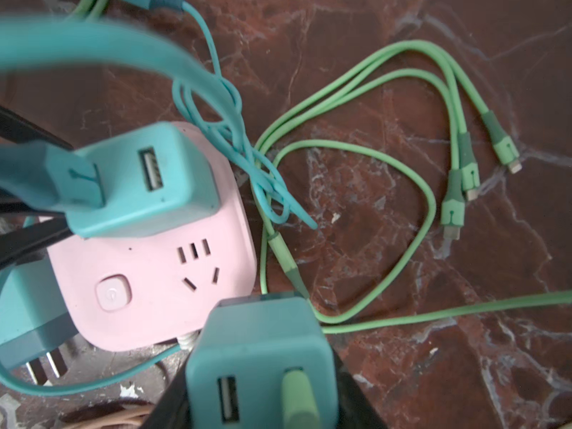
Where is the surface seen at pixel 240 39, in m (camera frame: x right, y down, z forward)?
(-0.028, -0.099, 0.145)

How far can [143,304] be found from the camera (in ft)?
0.37

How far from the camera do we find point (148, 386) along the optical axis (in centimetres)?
14.4

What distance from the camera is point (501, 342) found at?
17.1cm

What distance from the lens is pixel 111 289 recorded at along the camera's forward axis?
4.30 inches

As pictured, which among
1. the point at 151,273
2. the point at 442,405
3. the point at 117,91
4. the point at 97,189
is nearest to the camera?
the point at 97,189

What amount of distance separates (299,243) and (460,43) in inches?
5.97

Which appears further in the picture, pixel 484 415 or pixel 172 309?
pixel 484 415

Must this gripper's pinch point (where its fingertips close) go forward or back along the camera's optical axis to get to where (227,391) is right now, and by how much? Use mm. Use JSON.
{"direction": "back", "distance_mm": 30}

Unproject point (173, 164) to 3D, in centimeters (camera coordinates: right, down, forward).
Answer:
(-3.4, -1.4, 6.9)

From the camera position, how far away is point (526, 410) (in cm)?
17.4

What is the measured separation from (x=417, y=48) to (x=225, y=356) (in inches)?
7.17

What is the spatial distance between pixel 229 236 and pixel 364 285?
0.303ft

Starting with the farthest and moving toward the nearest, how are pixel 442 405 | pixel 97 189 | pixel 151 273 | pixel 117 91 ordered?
pixel 442 405 > pixel 117 91 > pixel 151 273 > pixel 97 189

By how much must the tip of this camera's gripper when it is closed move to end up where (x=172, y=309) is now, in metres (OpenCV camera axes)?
(-0.045, -0.006, 0.022)

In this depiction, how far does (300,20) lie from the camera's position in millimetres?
149

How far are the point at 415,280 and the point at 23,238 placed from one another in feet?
0.67

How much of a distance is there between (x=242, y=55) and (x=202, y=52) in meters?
0.02

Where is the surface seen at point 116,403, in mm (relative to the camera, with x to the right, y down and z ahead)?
(-108, 112, 141)

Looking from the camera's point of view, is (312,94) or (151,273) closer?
(151,273)

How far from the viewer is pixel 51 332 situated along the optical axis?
0.11 meters

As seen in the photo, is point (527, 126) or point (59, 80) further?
point (527, 126)

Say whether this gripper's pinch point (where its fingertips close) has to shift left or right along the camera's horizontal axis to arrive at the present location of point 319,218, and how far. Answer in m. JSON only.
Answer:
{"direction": "right", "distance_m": 0.032}

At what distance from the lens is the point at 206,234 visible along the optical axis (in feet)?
0.38

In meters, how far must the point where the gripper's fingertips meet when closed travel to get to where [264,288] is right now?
0.05

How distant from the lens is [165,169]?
69mm

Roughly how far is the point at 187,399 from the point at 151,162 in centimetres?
6.4
